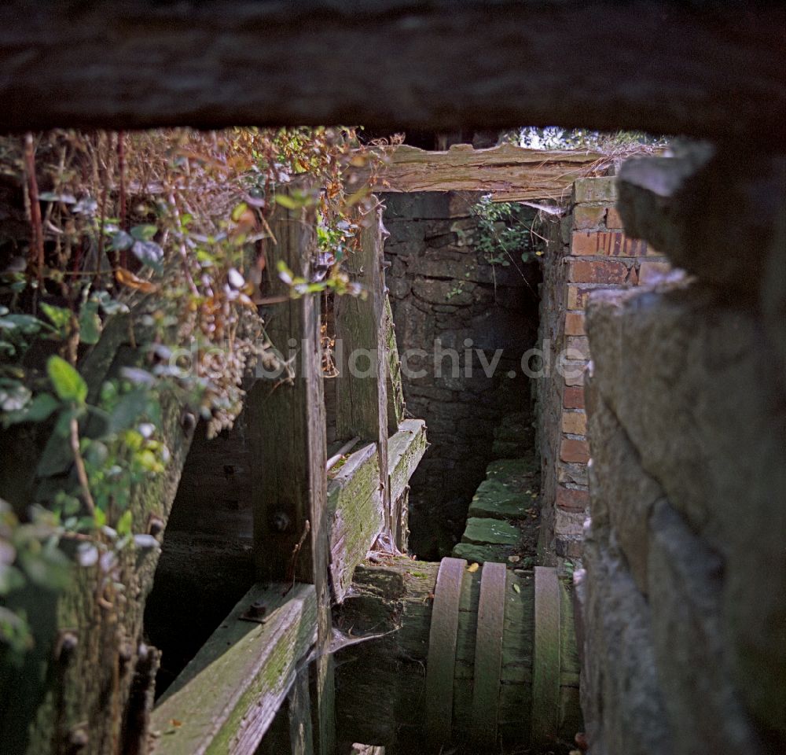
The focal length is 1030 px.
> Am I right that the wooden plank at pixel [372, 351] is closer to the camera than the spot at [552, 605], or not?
no
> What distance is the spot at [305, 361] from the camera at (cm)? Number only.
238.9
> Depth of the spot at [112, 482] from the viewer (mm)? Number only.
1828
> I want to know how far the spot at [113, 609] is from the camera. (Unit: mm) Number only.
1857
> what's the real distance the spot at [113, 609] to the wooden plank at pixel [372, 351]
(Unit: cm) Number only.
142.1
